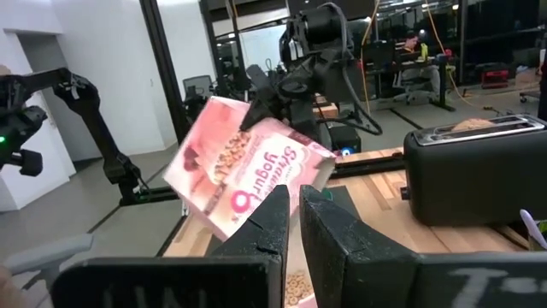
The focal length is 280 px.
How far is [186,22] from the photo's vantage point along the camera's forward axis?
3741mm

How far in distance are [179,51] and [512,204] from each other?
13.173 feet

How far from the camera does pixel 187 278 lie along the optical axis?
35mm

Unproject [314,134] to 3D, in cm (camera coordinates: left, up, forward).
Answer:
(-7.2, 2.8, 47.0)

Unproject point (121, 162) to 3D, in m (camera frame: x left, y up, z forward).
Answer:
(0.470, -0.033, 0.868)

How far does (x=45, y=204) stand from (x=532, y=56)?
698.3cm

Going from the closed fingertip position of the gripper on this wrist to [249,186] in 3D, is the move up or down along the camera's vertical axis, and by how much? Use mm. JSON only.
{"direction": "down", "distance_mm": 41}

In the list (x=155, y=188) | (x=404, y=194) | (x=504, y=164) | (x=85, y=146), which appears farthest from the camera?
(x=85, y=146)

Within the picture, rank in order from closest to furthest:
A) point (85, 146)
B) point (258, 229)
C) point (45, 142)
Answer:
point (258, 229) < point (45, 142) < point (85, 146)

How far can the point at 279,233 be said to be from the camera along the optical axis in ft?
0.224

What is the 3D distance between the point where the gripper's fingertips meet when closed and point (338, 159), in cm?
87.3

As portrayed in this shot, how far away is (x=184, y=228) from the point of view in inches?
28.57

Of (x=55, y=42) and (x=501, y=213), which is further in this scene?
(x=55, y=42)

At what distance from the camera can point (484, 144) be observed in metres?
0.483

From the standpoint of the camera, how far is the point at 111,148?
856 millimetres

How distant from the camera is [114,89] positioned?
414.9 centimetres

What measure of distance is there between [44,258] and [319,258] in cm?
106.7

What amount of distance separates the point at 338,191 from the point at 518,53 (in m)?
5.154

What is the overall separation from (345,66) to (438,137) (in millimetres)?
274

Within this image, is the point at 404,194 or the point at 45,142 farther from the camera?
the point at 45,142

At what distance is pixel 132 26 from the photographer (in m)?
3.927

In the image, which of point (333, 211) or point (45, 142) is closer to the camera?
point (333, 211)

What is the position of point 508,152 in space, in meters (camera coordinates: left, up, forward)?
(-0.404, -0.002, 0.470)

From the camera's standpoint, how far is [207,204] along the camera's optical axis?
495 millimetres

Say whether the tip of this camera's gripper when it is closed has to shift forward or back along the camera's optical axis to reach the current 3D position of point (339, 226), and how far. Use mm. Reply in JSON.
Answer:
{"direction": "back", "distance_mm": 37}

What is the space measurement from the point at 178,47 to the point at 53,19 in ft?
6.303

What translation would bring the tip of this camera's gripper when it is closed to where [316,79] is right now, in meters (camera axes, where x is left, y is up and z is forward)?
(-0.060, 0.131, 0.330)
